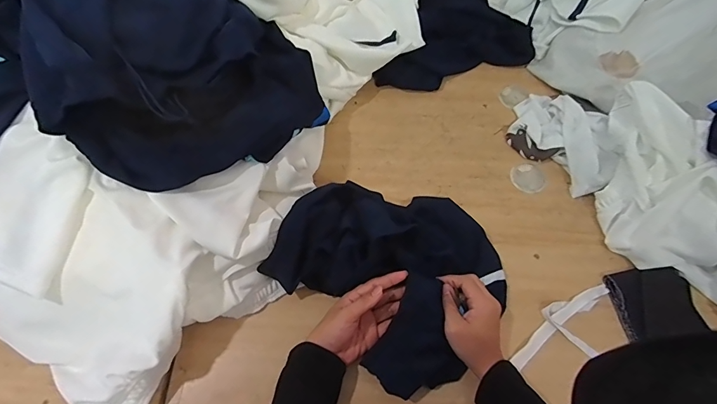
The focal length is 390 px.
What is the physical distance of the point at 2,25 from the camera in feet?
1.755

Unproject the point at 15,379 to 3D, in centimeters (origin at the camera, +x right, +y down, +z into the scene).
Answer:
(-51.2, 26.5, 58.5)

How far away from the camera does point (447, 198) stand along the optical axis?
0.731 m

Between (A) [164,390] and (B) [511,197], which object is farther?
(B) [511,197]

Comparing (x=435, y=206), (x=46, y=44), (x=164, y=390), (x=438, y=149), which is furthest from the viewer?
(x=438, y=149)

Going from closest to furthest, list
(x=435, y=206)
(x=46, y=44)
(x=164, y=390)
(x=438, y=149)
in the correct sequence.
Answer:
(x=46, y=44) → (x=164, y=390) → (x=435, y=206) → (x=438, y=149)

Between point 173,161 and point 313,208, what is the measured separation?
21.1 centimetres

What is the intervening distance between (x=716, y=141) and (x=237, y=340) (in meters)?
0.844

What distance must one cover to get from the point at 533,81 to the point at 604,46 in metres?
0.143

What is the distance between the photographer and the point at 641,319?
2.082ft

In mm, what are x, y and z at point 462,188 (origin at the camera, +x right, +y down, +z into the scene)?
(200, -25, 754)

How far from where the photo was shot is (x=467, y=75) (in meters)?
0.879

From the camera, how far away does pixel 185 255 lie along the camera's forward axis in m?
0.544

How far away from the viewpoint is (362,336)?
1.973ft

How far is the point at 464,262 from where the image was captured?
65.1 centimetres

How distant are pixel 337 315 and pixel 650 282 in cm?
53.4

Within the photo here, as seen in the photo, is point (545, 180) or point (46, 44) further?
point (545, 180)

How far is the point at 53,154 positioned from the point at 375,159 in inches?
20.28

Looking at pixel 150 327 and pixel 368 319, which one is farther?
pixel 368 319

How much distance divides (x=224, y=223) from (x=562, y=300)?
562 millimetres

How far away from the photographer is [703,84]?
70.5 cm

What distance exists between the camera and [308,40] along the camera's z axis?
721mm

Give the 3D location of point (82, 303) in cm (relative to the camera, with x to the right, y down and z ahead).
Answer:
(-39.1, 14.4, 55.5)
